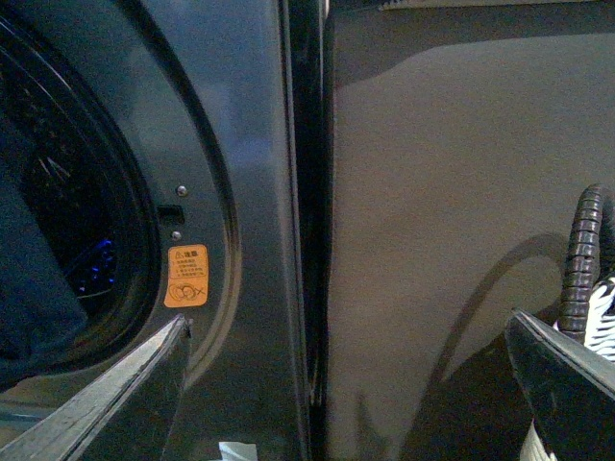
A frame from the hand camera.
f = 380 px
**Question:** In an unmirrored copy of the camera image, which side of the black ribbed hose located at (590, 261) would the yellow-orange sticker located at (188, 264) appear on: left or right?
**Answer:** left

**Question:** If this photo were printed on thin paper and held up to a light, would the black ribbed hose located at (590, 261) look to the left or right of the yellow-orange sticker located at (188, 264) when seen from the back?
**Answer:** left

